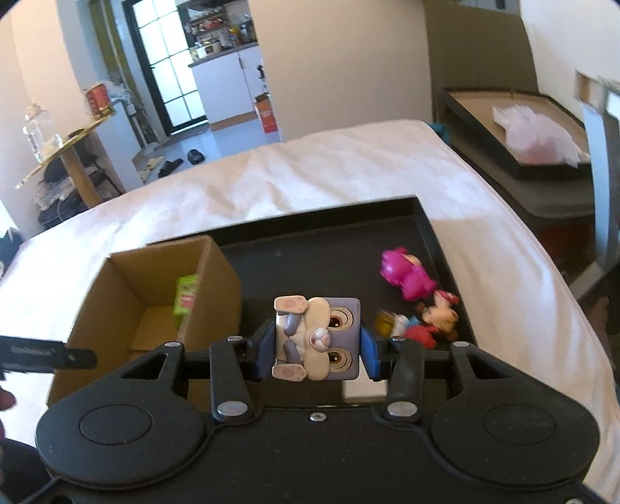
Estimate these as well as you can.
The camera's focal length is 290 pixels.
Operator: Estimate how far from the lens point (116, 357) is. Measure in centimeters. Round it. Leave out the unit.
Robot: 25
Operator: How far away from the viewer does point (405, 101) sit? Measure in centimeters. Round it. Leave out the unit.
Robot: 141
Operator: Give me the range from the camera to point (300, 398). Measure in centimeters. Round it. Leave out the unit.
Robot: 23
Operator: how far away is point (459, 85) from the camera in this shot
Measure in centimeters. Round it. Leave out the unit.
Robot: 59
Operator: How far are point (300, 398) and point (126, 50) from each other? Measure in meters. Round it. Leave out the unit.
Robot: 3.59
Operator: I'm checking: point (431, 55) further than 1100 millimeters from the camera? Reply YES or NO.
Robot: NO
